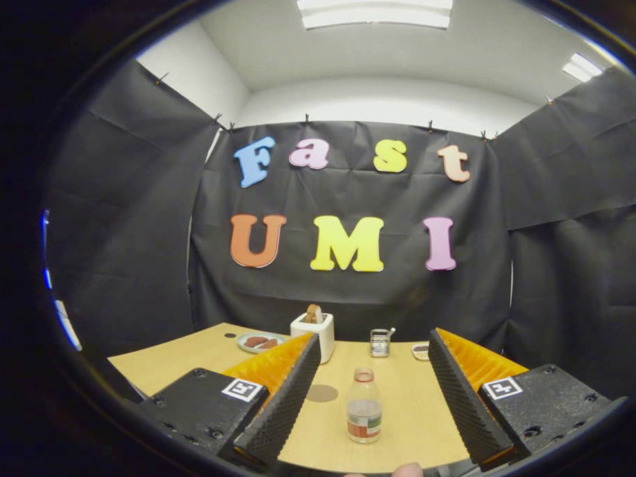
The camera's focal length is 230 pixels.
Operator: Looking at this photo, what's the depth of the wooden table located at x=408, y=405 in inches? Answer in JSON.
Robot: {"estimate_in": 14.2}
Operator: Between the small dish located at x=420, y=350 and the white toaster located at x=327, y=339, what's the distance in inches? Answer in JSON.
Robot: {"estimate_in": 13.5}
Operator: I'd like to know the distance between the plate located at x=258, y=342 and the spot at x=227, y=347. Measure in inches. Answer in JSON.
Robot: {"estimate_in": 5.3}
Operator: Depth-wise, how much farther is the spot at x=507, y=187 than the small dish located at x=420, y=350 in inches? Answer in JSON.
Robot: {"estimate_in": 10.3}
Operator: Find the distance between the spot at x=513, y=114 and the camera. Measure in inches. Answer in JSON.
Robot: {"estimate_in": 54.9}
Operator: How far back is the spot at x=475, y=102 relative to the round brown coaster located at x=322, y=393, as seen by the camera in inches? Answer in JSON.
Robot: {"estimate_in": 42.4}
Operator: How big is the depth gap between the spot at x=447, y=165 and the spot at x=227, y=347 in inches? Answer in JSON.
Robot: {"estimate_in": 13.8}
